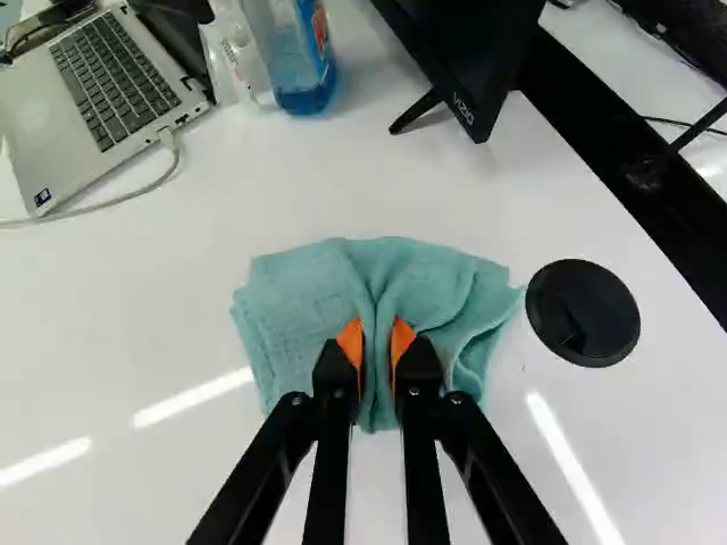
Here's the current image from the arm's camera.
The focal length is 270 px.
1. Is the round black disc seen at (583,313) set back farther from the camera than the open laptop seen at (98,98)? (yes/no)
no
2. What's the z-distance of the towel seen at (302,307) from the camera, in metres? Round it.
0.20 m
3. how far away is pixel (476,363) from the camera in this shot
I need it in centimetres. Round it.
18 cm
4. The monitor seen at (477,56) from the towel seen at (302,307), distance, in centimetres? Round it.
22 cm
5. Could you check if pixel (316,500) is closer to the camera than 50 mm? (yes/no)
no
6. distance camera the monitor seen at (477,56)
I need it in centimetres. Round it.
19 cm
